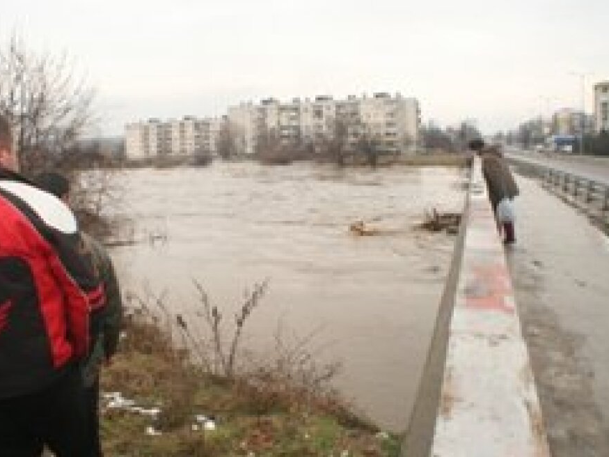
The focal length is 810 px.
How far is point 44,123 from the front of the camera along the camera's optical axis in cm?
2017

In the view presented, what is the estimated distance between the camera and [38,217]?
275 centimetres

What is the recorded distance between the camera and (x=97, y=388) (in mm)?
3211

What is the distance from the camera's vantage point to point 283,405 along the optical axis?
7.03 meters

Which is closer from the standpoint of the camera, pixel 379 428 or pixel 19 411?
pixel 19 411

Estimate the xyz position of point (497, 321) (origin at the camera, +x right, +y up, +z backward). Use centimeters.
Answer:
(120, -58, -504)

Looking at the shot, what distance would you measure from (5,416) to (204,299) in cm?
834

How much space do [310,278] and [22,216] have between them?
1525 cm

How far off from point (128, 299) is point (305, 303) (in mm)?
3179

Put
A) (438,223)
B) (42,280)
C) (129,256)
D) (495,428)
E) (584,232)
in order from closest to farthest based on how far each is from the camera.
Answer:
1. (42,280)
2. (495,428)
3. (584,232)
4. (129,256)
5. (438,223)

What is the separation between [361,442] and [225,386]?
240 cm

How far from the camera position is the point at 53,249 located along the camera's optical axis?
274cm

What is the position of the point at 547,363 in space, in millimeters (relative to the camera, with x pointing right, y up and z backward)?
(1958, -1087, -6569)

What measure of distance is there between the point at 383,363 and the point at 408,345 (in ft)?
3.47

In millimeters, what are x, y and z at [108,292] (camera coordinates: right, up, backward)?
(-844, -277, -3435)

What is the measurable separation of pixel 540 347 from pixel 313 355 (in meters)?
4.04

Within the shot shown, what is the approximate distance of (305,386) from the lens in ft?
26.9

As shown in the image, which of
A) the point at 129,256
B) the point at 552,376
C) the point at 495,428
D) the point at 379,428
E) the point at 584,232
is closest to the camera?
the point at 495,428

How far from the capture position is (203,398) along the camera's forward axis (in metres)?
7.46

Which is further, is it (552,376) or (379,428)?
(379,428)

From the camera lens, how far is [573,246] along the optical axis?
14726 millimetres

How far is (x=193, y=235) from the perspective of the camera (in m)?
28.1

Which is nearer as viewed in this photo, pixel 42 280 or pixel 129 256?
pixel 42 280
